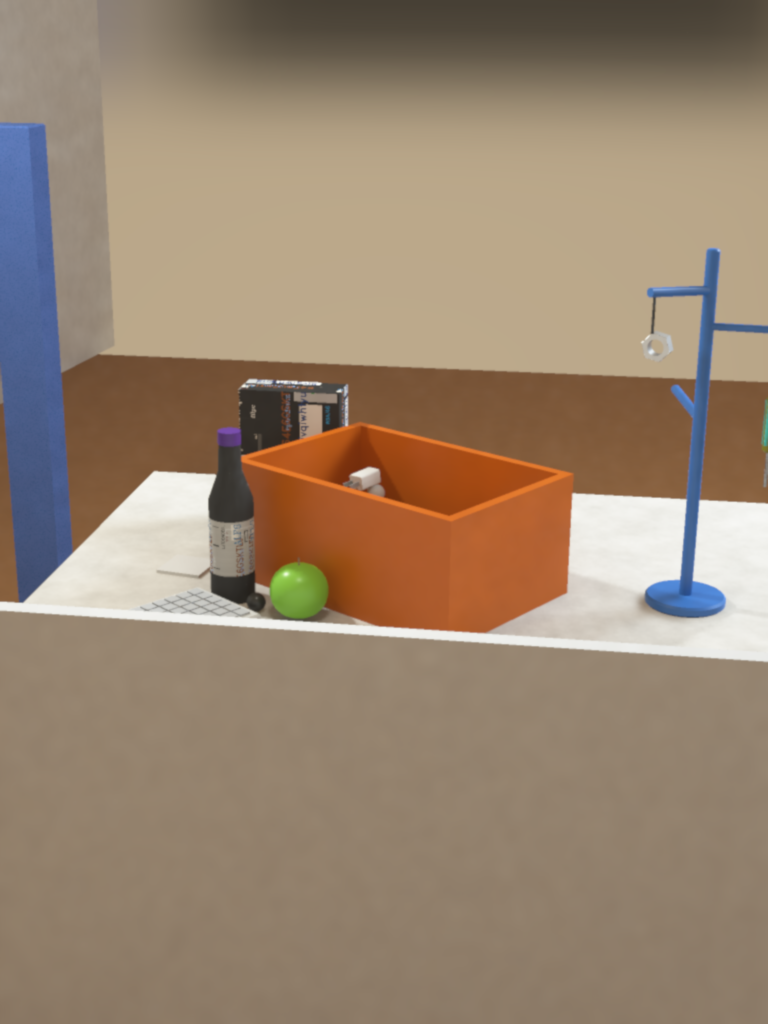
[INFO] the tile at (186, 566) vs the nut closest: The nut.
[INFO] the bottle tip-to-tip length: 0.2m.
